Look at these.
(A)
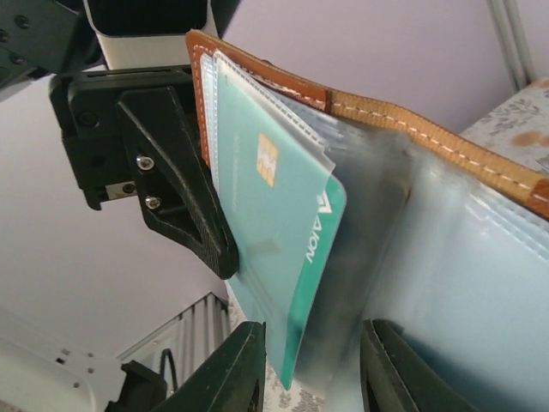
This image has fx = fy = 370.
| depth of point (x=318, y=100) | 7.5 centimetres |
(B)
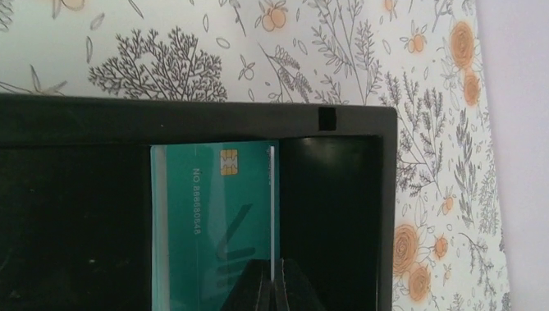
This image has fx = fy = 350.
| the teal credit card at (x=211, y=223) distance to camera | 12.1 centimetres |
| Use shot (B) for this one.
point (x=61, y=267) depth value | 13.6 centimetres |
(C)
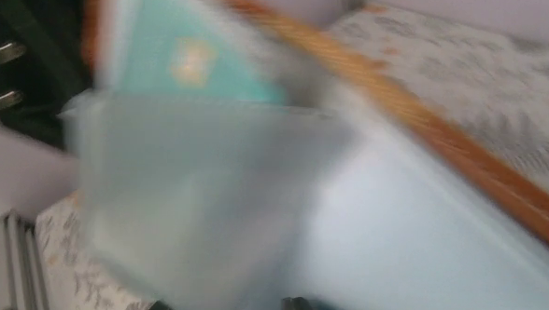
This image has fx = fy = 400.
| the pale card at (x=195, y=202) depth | 8.5 centimetres |
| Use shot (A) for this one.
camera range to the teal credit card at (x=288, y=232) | 8.6 centimetres |
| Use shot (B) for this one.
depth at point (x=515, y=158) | 33.7 centimetres |
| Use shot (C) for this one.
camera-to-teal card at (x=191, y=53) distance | 9.5 centimetres |
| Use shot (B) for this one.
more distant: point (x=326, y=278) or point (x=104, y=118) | point (x=326, y=278) |
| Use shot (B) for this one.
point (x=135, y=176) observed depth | 15.0 centimetres |
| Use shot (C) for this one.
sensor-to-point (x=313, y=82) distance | 8.4 centimetres |
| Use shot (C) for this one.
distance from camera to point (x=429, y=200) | 7.7 centimetres |
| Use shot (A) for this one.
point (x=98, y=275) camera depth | 68.1 centimetres |
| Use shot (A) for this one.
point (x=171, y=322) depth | 73.6 centimetres |
